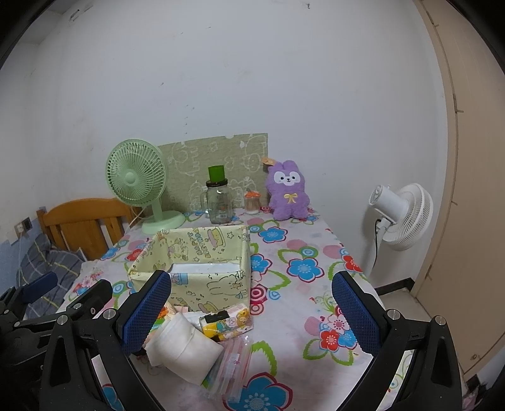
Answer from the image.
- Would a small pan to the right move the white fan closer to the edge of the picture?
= no
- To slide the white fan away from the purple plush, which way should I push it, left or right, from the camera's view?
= right
